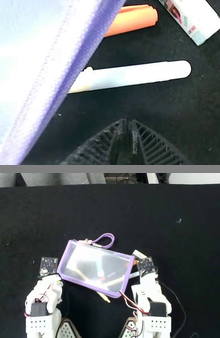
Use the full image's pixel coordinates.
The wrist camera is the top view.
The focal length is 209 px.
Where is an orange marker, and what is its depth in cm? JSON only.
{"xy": [129, 21], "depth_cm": 14.2}
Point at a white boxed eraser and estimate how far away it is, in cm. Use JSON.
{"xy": [187, 9], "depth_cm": 14.3}
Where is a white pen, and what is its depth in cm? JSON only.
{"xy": [134, 76], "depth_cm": 14.1}
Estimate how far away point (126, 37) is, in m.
0.154
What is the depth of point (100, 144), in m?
0.112
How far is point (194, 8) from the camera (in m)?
0.144
